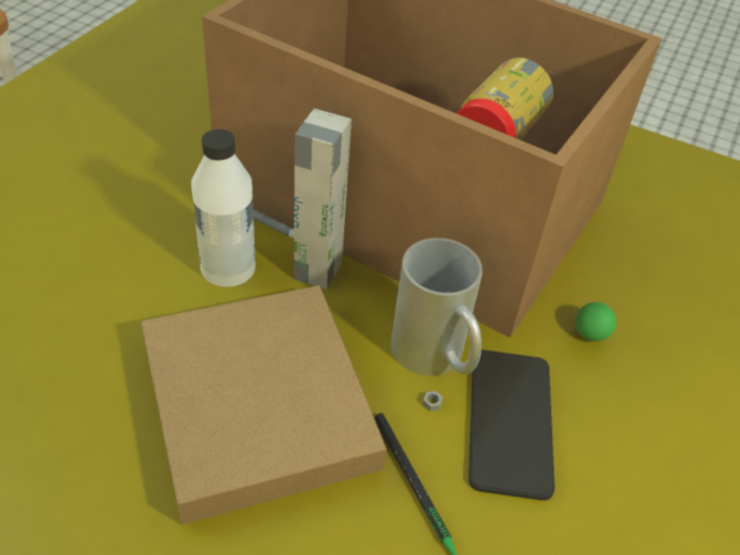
> the depth at the spot at pixel column 409, row 129 (cm)? Tell me briefly.
Roughly 72.6 centimeters from the viewpoint.
> Find the distance between the pen at column 415, row 483 and the camera. I need it in cm. Tell me briefly.
Maybe 68.7 centimeters.
> Estimate how far from the lens the jar at column 511, row 98 is. I need it in cm. Tell me briefly.
Close to 77.7 centimeters.
> Under 200 centimeters from the camera, the spot at pixel column 583, row 329?
yes
> Give the depth of the nut at column 432, row 405 relative to the camera. I need it in cm. Tell me briefly.
The camera is 74.5 centimeters from the nut at column 432, row 405.
> Along the optical axis, what's the offset from the spot at pixel column 323, row 383 to the spot at pixel column 646, row 94 (cm)? Tell me briefly.
Roughly 154.1 centimeters farther from the camera.
> Between the spot at pixel column 576, row 121 and the box at column 320, row 196, which is at greater depth? Tell me briefly.
The spot at pixel column 576, row 121, it's more distant.
